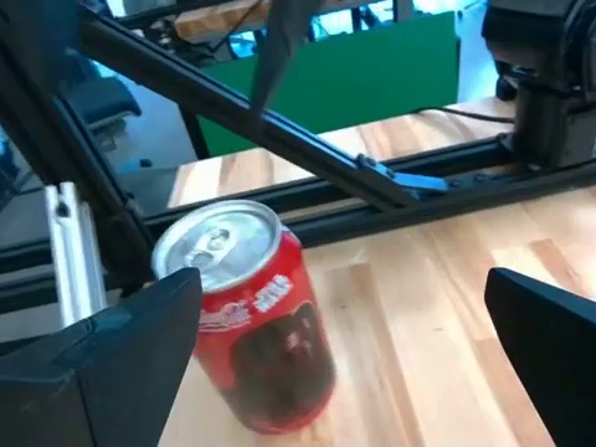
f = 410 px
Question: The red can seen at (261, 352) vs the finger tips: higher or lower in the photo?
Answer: In the photo, the red can seen at (261, 352) appears lower than the finger tips.

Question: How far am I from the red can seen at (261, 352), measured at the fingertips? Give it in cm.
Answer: Looks like 7.9 cm.

